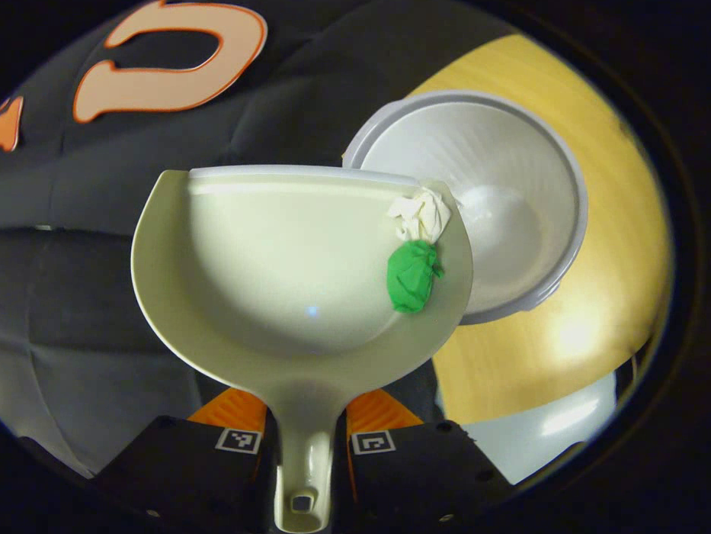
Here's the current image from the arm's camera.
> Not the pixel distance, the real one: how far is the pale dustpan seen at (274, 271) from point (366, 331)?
Around 68 mm
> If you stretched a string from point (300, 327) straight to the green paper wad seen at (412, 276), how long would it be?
Around 72 mm
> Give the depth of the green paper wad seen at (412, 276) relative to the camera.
Around 135 mm
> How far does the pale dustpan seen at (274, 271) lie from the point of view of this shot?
Around 137 mm
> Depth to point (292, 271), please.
Around 139 mm
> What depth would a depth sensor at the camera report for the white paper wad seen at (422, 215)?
Around 147 mm
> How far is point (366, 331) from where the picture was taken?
Around 142 mm
